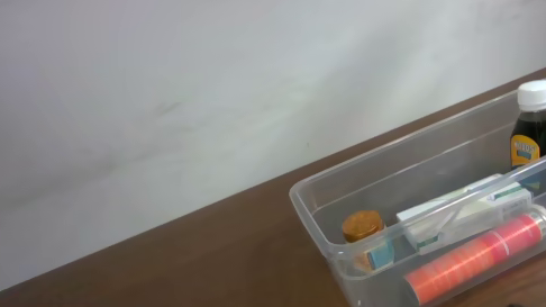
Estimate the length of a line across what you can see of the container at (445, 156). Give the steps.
Real size ≈ 15.8 cm
Opposite edges: (469, 110), (536, 253)
Size in the image = √((536 − 469)² + (253 − 110)²) = 158 px
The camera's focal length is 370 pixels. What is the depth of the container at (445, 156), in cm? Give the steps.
Depth = focal length × real size / size in the image = 370 × 15.8 / 158 = 37.0 cm
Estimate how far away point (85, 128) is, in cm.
53.5
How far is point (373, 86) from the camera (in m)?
0.63
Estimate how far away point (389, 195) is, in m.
0.39
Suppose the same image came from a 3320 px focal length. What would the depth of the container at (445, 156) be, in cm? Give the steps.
Depth = focal length × real size / size in the image = 3320 × 15.8 / 158 = 332.0 cm
